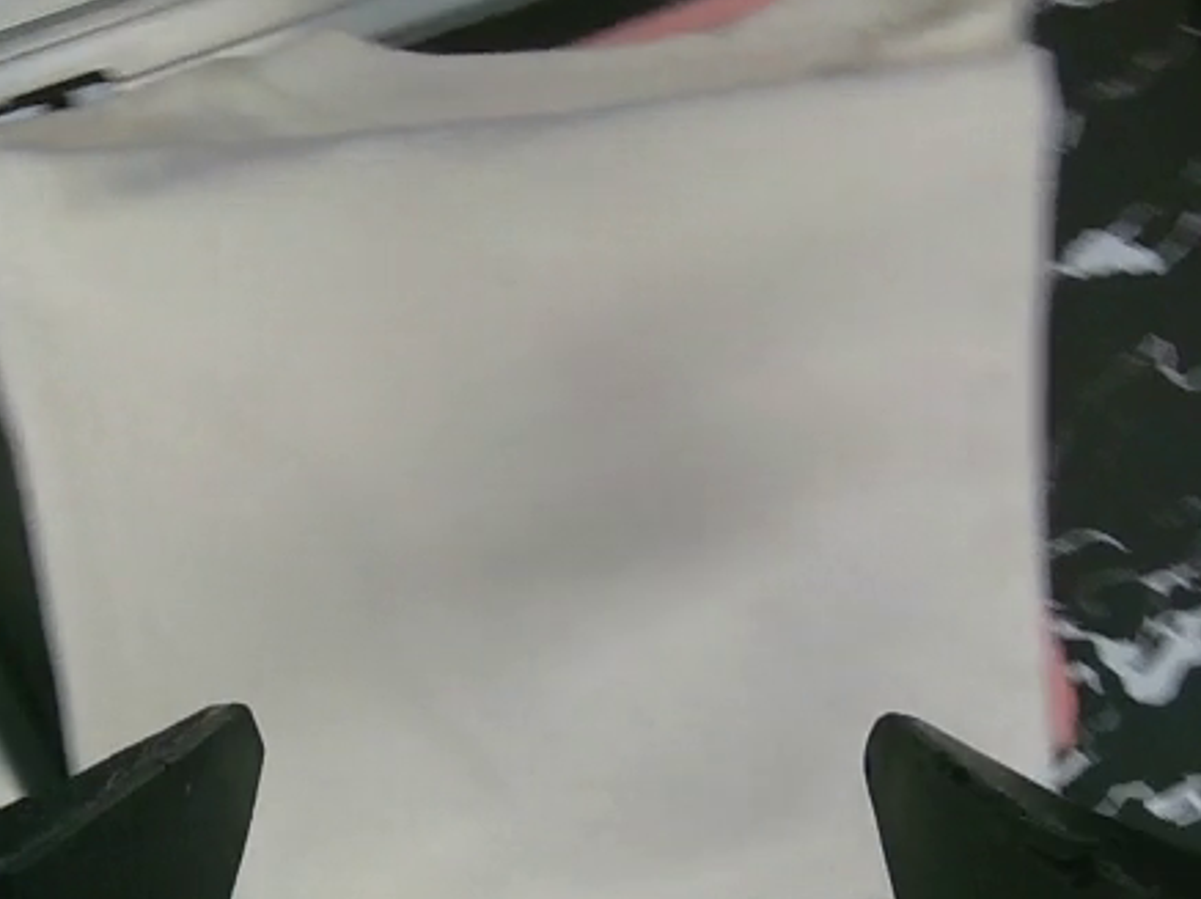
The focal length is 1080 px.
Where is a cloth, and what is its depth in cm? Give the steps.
Pixel: (556, 446)
Opposite edges: (41, 559), (1037, 404)
Size in pixels = sqrt((1037 - 41)^2 + (559 - 404)^2) = 1008 px
Actual size ≈ 25.8 cm
Distance = focal length * actual size / size in pixels = 1080 * 25.8 / 1008 = 27.6 cm
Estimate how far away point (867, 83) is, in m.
0.264
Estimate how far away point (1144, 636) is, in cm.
33.6
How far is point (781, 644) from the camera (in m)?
0.288
